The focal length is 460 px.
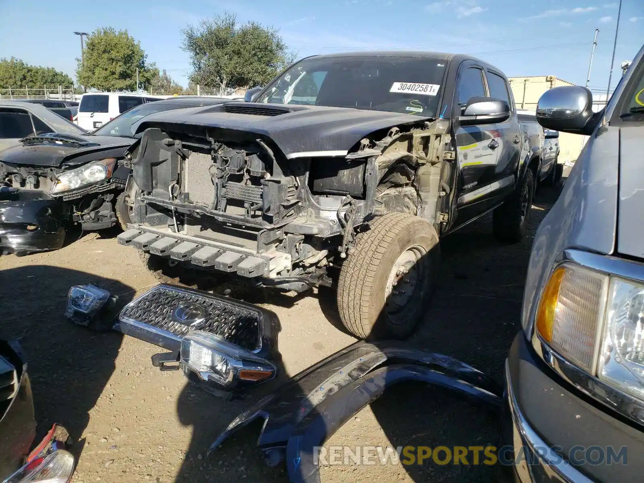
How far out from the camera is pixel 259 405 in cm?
217

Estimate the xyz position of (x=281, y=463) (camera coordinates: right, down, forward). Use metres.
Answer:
(-0.18, 1.01, 2.11)

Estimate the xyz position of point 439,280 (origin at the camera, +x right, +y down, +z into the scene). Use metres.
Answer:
(1.13, 0.38, 4.46)

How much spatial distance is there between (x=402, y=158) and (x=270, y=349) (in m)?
1.53

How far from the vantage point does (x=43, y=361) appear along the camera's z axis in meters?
2.89

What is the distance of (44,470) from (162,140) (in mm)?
2079

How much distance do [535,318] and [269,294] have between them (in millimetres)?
2783

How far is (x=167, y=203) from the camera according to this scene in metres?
3.07

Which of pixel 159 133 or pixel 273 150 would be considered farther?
pixel 159 133

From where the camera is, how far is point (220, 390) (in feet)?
8.44

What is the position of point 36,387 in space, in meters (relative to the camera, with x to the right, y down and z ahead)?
(-1.62, 0.83, 2.62)

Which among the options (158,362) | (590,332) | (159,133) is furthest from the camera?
(159,133)

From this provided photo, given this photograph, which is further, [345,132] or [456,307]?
[456,307]

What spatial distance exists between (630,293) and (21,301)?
161 inches

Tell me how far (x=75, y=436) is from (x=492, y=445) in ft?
6.63

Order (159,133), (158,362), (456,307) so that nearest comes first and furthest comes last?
(158,362), (159,133), (456,307)

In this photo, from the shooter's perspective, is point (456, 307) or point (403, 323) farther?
point (456, 307)

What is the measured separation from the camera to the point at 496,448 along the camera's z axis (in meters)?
1.55

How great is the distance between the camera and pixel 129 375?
280 centimetres

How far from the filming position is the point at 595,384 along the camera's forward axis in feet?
3.89

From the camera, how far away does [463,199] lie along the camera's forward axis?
13.1ft

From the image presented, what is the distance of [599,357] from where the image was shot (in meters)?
1.19

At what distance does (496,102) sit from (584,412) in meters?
2.81
